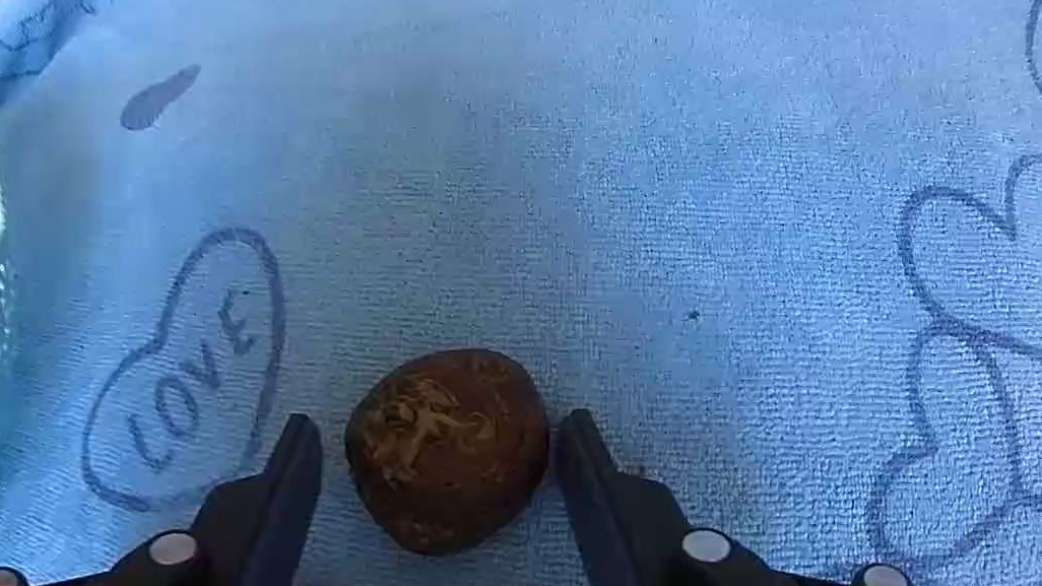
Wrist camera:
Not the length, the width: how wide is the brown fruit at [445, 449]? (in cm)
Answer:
roughly 4.0 centimetres
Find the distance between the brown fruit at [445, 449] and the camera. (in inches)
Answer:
roughly 4.3 inches
